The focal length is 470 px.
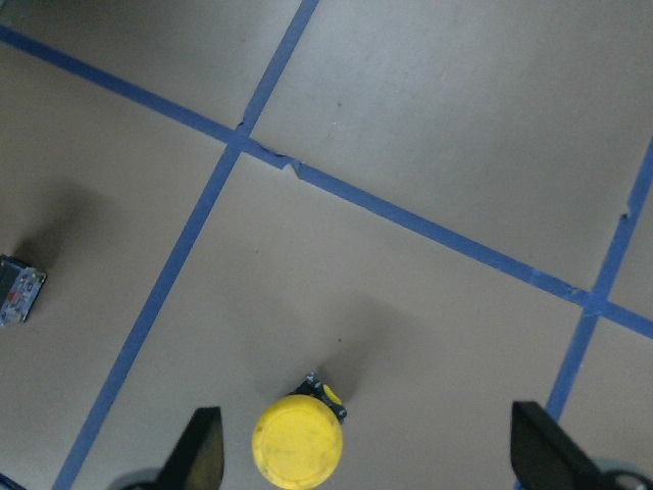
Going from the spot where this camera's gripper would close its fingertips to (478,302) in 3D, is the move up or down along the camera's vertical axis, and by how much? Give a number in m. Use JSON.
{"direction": "up", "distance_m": 0.023}

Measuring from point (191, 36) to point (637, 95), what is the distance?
29.3 cm

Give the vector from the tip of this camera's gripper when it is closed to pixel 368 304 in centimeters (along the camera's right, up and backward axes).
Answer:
(1.2, 2.2, -12.6)

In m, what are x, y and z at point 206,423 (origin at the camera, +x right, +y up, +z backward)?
(-0.034, -0.050, -0.133)

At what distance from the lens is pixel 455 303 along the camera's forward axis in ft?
0.94

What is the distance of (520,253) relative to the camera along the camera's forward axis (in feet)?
0.95

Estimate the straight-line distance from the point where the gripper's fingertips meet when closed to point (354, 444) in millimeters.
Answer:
129

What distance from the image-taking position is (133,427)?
0.28m

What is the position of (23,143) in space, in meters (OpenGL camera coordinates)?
(-0.198, 0.066, -0.307)

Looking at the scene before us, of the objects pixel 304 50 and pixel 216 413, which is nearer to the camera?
pixel 216 413

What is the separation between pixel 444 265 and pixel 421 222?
3.0 centimetres

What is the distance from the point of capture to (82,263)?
0.965 feet

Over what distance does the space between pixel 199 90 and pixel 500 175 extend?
20.0 centimetres

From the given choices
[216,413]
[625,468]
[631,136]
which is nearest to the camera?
[216,413]

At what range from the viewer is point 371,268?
0.950 ft

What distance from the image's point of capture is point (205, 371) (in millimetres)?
283

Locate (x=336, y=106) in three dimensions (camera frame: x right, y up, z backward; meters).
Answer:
(0.005, 0.089, -0.306)

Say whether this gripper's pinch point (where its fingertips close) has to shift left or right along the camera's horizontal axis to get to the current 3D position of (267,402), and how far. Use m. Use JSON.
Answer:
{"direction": "left", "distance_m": 0.048}

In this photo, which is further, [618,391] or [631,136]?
[631,136]

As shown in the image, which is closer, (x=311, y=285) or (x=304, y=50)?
(x=311, y=285)

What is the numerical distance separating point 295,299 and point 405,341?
70mm

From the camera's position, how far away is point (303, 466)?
0.20 meters

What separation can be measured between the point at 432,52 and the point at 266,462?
261 millimetres

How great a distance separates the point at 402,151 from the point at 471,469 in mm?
193

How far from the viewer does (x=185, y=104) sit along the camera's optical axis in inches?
12.16

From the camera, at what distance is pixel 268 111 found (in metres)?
0.31

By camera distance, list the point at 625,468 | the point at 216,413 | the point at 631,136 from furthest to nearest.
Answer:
the point at 631,136, the point at 625,468, the point at 216,413
